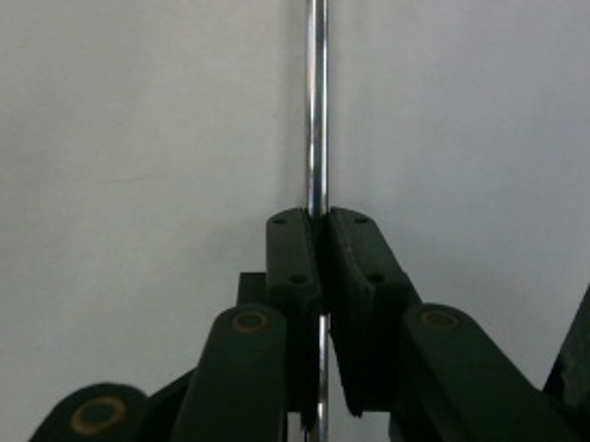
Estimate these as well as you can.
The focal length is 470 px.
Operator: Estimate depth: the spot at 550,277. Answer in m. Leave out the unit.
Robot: 0.120
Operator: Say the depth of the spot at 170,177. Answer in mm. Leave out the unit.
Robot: 111
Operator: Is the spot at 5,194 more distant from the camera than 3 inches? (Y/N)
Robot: Y
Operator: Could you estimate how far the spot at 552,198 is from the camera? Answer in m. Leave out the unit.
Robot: 0.119
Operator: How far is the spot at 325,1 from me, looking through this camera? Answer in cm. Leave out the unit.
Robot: 11.0
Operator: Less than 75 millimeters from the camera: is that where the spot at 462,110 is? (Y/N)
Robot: N
